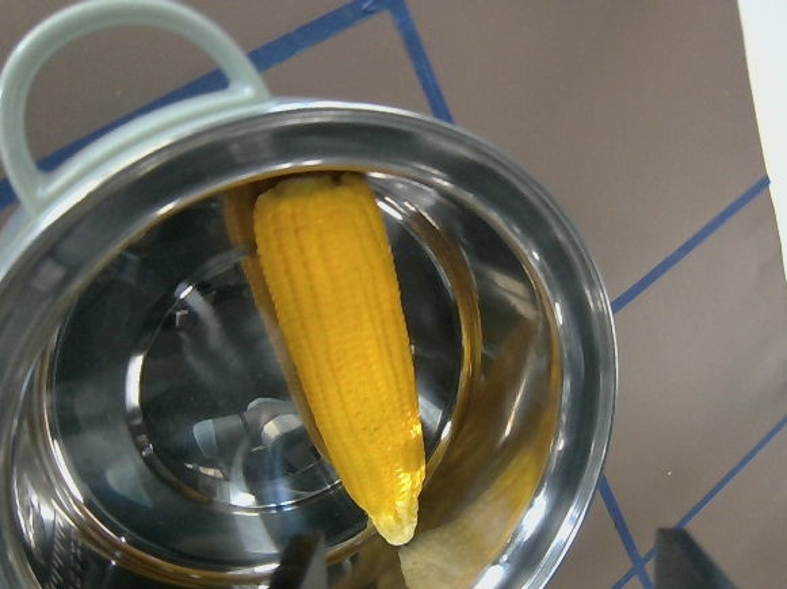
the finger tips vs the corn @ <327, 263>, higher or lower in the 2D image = lower
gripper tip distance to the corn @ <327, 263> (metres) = 0.119
